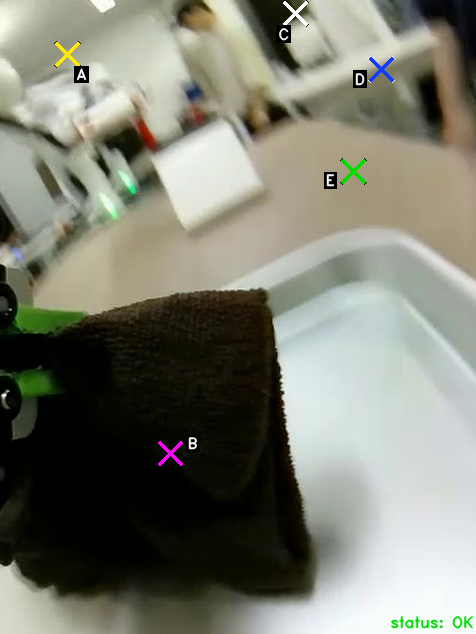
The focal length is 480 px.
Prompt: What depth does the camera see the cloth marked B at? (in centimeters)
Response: 11.4 cm

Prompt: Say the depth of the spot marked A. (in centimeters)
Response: 495.6 cm

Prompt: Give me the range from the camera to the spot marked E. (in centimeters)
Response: 46.6 cm

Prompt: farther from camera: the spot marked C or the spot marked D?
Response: The spot marked C

